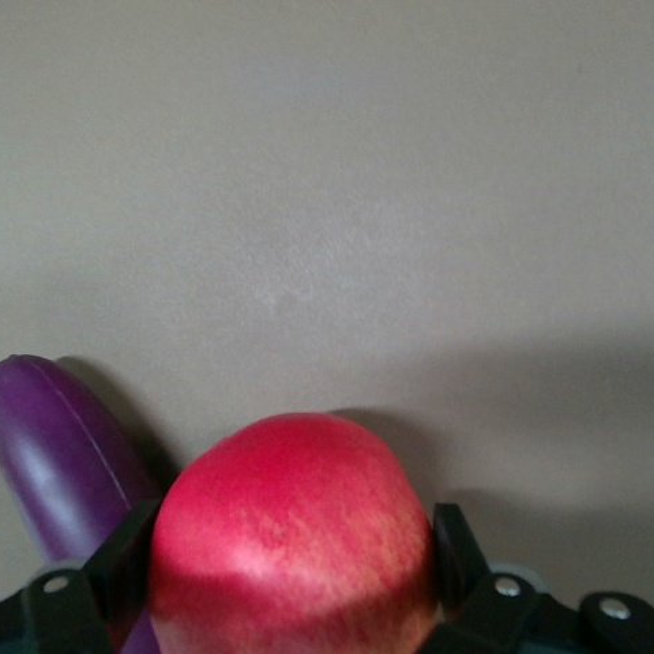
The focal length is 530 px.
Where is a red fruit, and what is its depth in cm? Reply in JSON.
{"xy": [293, 544], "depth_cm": 11.7}
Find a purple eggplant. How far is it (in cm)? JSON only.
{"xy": [75, 473], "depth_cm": 16.9}
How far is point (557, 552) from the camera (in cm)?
16.0
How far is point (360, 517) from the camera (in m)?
0.123
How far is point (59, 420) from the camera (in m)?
0.174
